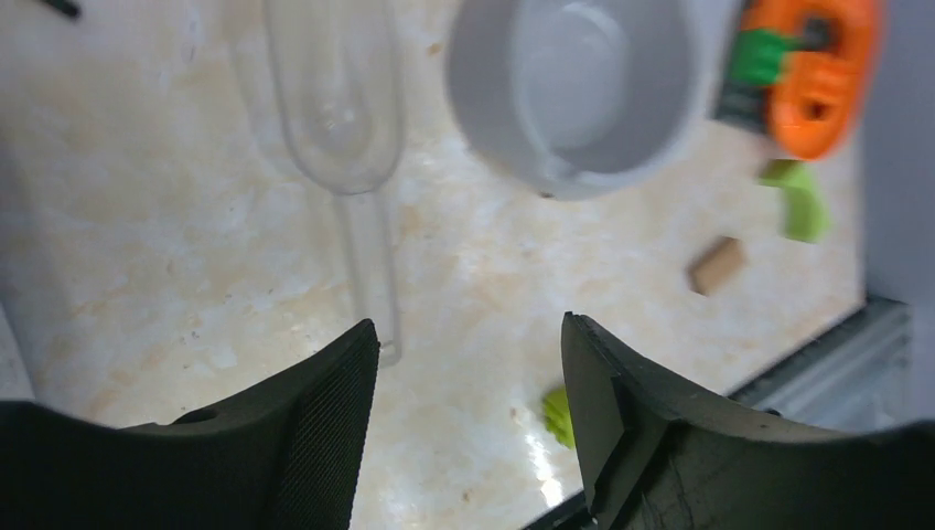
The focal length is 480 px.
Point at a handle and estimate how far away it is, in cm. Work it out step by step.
Location: (362, 212)
Edges: (358, 195), (388, 366)
Span in the image = sqrt((388 - 358)**2 + (366 - 195)**2) = 174 px
Actual span ~ 11.3 cm
Distance = focal length * actual span / span in the image = 480 * 11.3 / 174 = 31.2 cm
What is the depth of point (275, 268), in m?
0.275
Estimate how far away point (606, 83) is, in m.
0.326
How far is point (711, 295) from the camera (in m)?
0.418
